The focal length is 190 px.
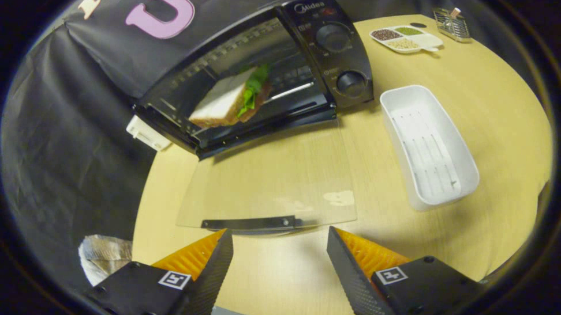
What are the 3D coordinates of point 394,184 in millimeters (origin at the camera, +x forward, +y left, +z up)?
(191, -133, -36)

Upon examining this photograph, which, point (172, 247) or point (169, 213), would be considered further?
point (169, 213)

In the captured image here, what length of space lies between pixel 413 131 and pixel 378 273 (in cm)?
20.4

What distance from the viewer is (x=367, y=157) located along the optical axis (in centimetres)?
22.1

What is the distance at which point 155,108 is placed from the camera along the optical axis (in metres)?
0.258

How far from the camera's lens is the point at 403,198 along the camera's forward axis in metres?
0.178

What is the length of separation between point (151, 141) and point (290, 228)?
0.561 meters

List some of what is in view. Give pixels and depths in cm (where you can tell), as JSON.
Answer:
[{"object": "black toaster oven", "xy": [322, 41], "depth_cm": 14.6}, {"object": "small wire rack", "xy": [452, 25]}, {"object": "white plastic tray", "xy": [429, 144], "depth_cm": 17.5}]

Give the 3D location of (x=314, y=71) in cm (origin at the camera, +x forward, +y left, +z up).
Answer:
(19.6, -4.0, 11.5)

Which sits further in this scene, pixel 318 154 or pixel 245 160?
pixel 245 160

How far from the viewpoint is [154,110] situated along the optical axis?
0.854 ft

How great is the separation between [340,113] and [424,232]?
22.1 cm

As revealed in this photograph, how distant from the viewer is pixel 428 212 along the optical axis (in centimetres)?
15.4

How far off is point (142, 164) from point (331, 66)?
966 millimetres

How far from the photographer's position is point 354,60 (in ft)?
0.564

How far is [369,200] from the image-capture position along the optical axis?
19.8 cm

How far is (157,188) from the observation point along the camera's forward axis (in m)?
0.440

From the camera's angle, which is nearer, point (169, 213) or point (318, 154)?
point (318, 154)
